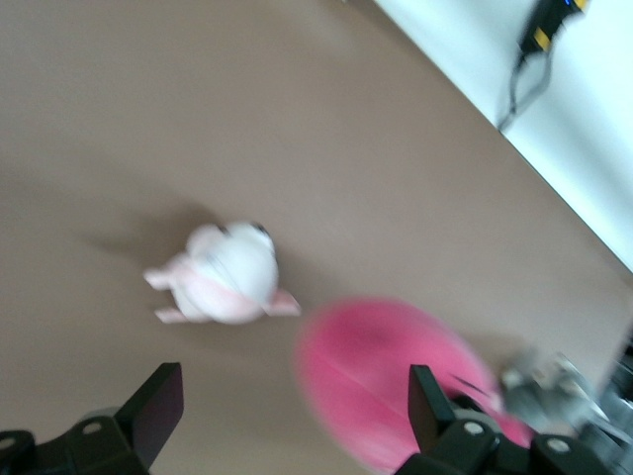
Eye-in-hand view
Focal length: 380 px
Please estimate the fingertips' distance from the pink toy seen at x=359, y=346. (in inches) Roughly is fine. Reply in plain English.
The separation between the fingertips and the pink toy seen at x=359, y=346 measures 2 inches.
